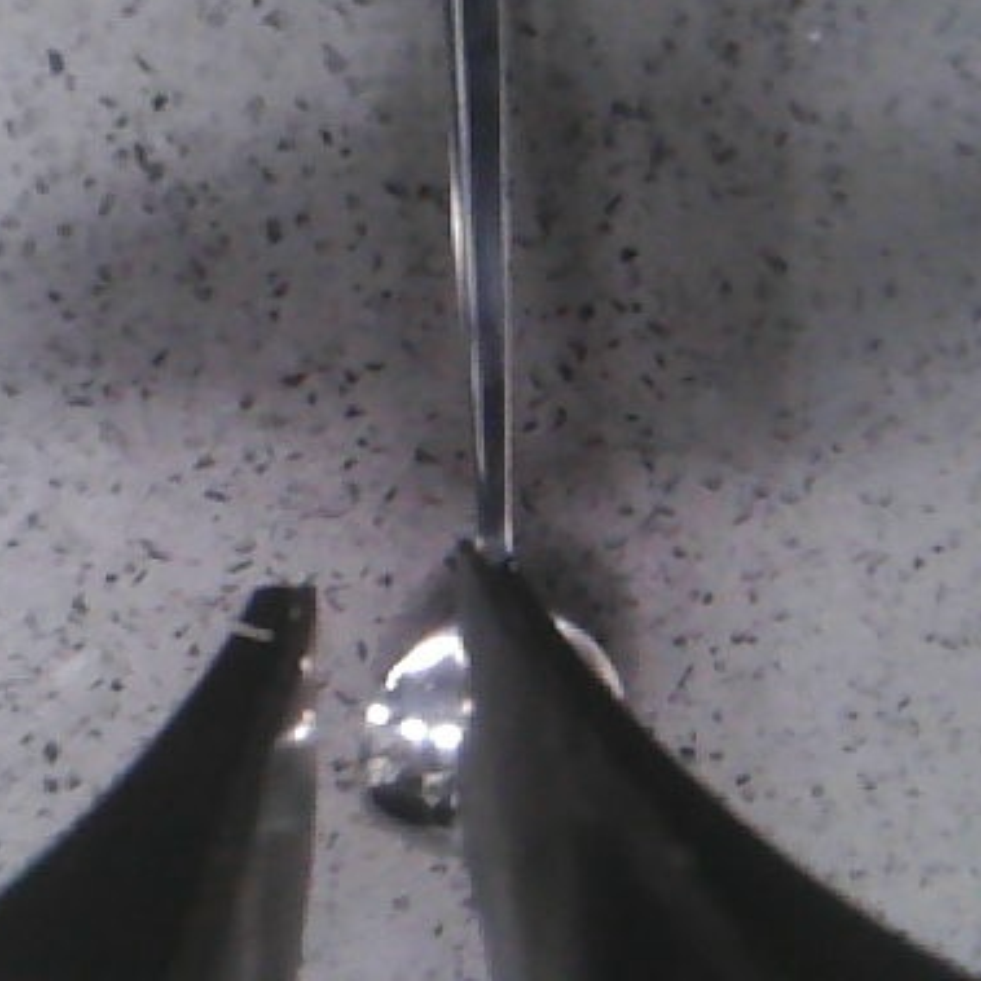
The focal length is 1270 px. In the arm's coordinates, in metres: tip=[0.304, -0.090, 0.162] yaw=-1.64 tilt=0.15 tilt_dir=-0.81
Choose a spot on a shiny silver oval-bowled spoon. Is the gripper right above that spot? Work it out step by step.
Shiny silver oval-bowled spoon: at (474, 203)
Spot straight below the gripper: (360, 478)
Gap right in the picture ~ 0.015 m
Gap up in the picture ~ 0.036 m
Picture right, in the arm's axes = (cos(yaw), sin(yaw)) = (cos(-1.64), sin(-1.64)) = (-0.069, -0.998)
Picture up, in the arm's axes = (-sin(yaw), cos(yaw)) = (0.998, -0.069)
Move = gap right * picture right + gap up * picture up = 0.015 * (-0.069, -0.998) + 0.036 * (0.998, -0.069) = (0.035, -0.017) m
Target = tip + move = (0.304, -0.090) + (0.035, -0.017) = (0.339, -0.107) m
Length of the move = sqrt(0.035**2 + (-0.017)**2) = 0.039 m
Lined up (within 0.02 m)? 0.039 >= 0.02, so no
